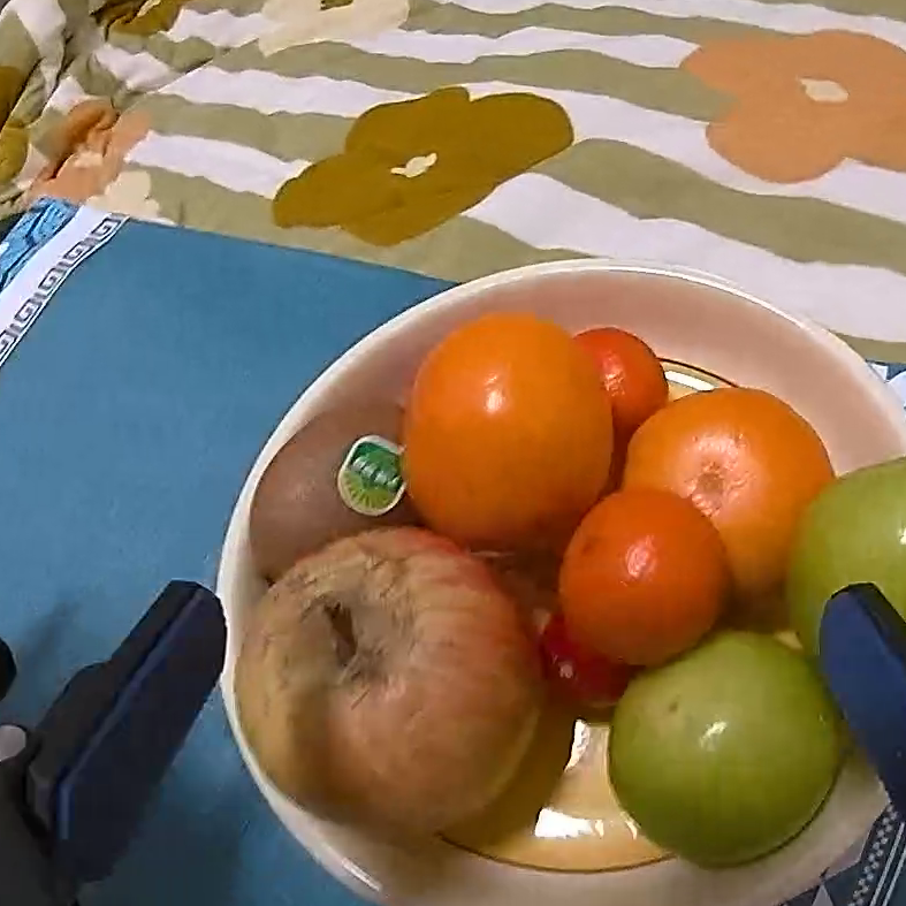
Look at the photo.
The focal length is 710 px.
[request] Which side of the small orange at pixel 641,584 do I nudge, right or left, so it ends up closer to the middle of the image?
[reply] right
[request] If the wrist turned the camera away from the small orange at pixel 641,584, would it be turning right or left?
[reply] left
